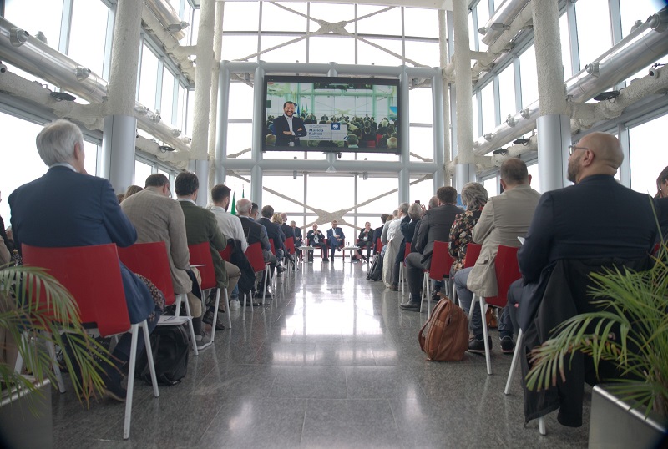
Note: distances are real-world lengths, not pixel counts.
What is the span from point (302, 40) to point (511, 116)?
855cm

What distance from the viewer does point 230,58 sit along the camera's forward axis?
51.7 feet

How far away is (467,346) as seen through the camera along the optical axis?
287 centimetres

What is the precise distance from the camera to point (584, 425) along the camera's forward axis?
1852mm

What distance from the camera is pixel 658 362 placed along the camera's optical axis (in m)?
1.07

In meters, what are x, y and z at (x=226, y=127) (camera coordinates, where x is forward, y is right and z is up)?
(13.56, -3.33, 3.02)

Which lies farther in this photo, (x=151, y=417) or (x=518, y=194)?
(x=518, y=194)

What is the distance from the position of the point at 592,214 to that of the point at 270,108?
484 inches

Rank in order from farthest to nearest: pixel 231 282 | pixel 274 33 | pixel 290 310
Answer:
pixel 274 33, pixel 290 310, pixel 231 282

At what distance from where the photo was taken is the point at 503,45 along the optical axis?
1166 centimetres

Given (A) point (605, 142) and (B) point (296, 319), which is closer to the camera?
(A) point (605, 142)

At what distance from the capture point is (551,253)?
5.72ft

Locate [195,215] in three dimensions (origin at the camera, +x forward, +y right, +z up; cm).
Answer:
(332, -105, 7)

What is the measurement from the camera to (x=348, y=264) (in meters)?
13.0

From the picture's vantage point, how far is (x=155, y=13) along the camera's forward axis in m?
10.9

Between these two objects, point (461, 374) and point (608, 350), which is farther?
point (461, 374)

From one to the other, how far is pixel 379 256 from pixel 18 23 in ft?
23.1

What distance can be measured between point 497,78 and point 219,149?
900cm

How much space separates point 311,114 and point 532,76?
6.13 meters

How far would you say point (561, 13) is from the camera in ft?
32.9

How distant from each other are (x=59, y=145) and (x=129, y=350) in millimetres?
1017

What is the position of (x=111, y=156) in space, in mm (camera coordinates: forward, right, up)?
(7762, -3949, 1208)

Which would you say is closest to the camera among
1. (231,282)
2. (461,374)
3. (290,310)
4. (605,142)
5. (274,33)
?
(605,142)
